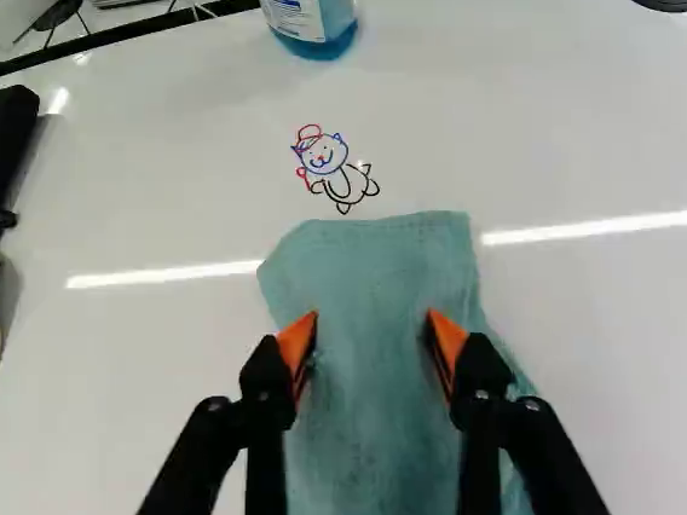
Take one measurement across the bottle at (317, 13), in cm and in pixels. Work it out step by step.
Real size ~ 9.6 cm
Edges: (264, 13), (353, 13)
Apparent size = 353 - 264 = 89 px
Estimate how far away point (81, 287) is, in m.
0.256
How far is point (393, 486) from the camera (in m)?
0.159
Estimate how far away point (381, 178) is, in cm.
26.0
